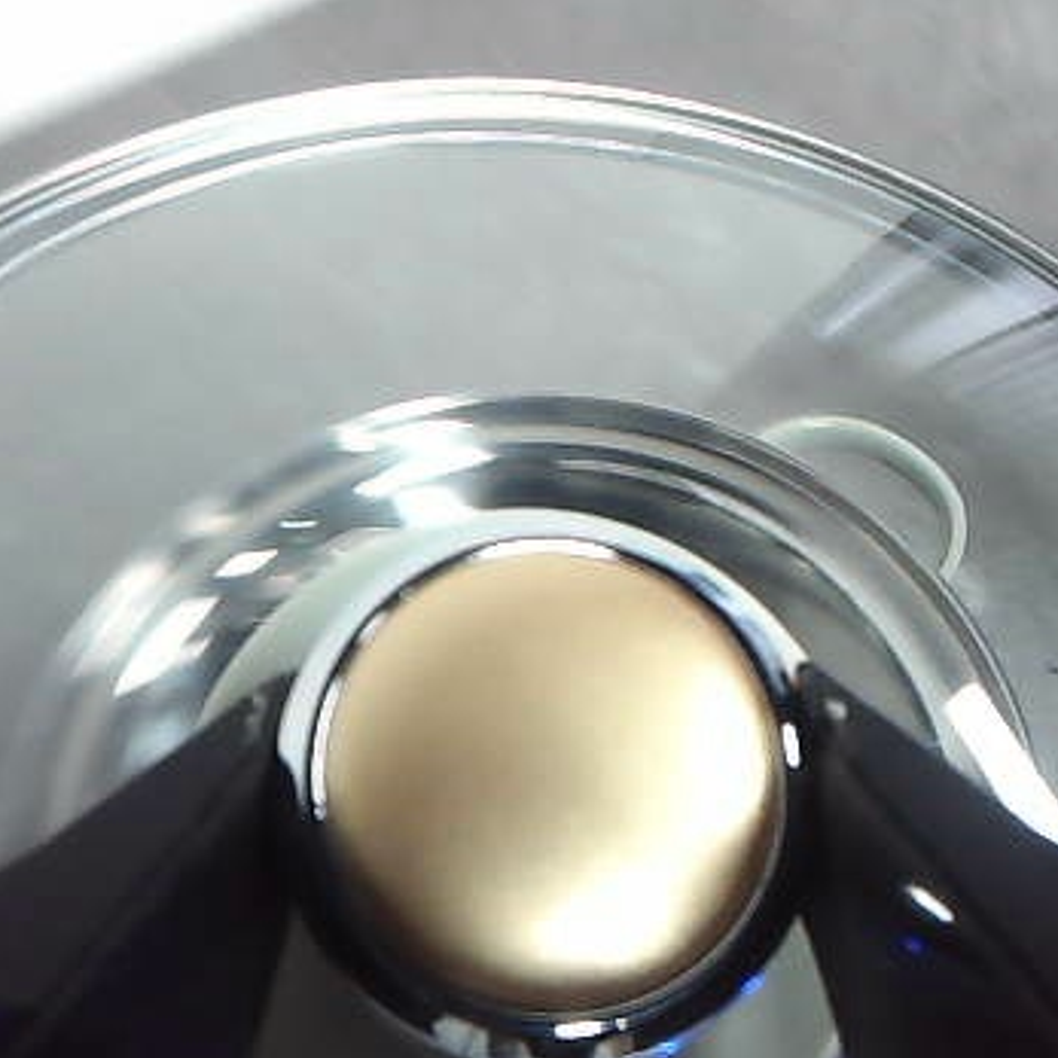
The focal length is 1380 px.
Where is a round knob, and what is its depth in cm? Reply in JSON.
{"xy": [553, 730], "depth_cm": 10.8}
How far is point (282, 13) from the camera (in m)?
0.77
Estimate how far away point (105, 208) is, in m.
0.22
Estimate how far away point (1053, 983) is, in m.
0.08
